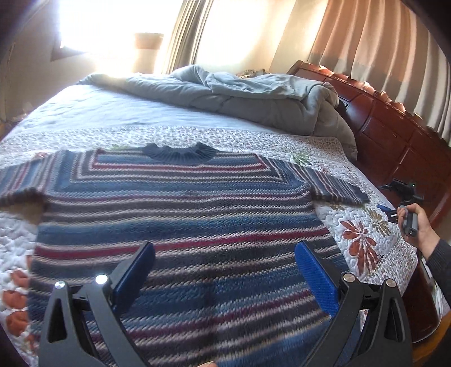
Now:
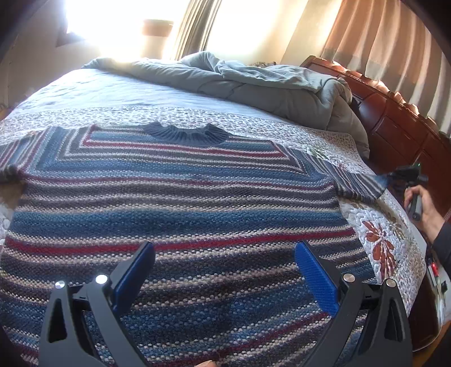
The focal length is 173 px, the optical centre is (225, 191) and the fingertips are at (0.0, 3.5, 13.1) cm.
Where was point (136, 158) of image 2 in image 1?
[139, 179]
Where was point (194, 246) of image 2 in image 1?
[187, 245]
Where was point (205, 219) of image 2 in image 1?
[196, 226]
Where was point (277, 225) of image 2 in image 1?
[252, 228]
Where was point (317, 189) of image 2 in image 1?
[294, 196]
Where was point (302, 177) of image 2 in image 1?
[280, 186]
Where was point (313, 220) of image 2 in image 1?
[287, 223]
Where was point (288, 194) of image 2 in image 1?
[266, 202]
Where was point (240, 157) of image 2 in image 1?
[225, 172]
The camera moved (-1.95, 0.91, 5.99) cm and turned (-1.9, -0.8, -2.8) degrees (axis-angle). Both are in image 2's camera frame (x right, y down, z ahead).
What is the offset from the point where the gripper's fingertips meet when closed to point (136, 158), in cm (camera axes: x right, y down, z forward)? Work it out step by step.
Match in image 1: (139, 179)
Lens distortion: too large to triangulate
Depth by eye ≈ 22.4 cm
Right of the camera ≈ -13.0 cm
Down from the camera ≈ -4.8 cm
Offset = (right, down, depth) − fingertips = (-13.0, -4.8, 22.4) − (0.0, 3.5, 13.1) = (-13.0, -8.3, 9.3) cm
Between the fingers? no
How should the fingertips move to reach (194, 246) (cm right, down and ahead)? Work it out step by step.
Match in image 1: (187, 245)
Lens distortion: small
Without the rotation = (187, 245) rotated by (1.9, 0.8, 2.8) degrees = (187, 237)
Parallax in y = 237 − 246 = -9 px, too small to triangulate
Depth by eye ≈ 15.3 cm
Right of the camera ≈ -2.9 cm
Down from the camera ≈ 5.1 cm
Offset = (right, down, depth) − fingertips = (-2.9, 5.1, 15.3) − (0.0, 3.5, 13.1) = (-2.9, 1.6, 2.2) cm
Between the fingers? no
